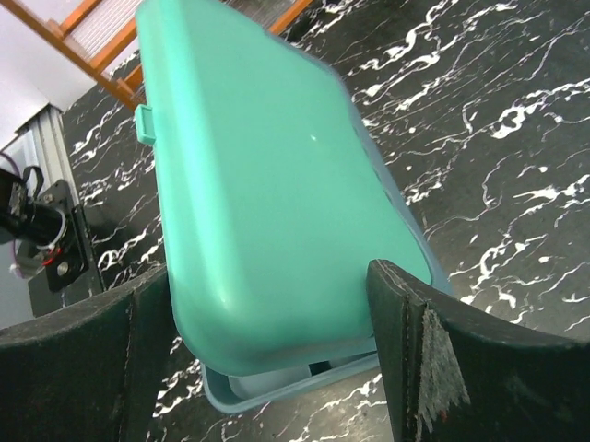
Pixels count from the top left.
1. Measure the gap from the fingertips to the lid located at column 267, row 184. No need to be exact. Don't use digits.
thirty-three millimetres
